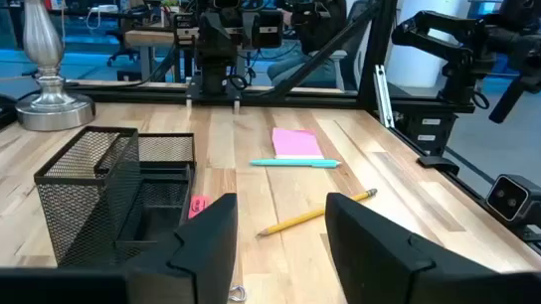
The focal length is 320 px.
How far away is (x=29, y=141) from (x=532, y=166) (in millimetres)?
2964

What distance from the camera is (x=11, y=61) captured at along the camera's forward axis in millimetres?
3895

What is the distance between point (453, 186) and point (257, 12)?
1.334 ft

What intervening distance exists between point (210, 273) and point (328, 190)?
1.269 feet

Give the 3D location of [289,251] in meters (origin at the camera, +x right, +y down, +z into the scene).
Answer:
(0.019, 0.102, 0.328)

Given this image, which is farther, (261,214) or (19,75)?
(19,75)

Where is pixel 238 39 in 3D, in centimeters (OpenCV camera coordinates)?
(-5.7, -19.7, 55.9)

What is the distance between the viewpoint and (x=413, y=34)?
841mm

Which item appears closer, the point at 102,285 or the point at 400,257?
the point at 102,285

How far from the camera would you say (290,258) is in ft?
1.049

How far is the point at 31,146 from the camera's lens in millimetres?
482

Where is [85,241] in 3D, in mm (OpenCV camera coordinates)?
(-153, 74, 257)

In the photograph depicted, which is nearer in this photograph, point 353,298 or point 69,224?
point 353,298

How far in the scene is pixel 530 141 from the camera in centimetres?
285.4

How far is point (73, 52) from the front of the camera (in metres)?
3.511

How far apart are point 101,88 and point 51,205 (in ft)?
1.881

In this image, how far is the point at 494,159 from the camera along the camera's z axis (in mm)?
2449

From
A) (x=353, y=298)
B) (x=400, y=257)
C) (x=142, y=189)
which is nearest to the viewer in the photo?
(x=400, y=257)

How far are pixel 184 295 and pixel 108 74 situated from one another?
12.189 feet

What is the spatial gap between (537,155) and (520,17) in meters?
2.424

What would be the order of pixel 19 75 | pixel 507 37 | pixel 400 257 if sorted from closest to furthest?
pixel 400 257 → pixel 507 37 → pixel 19 75

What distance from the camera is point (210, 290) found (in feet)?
0.220

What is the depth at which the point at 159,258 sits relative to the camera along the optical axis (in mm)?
62
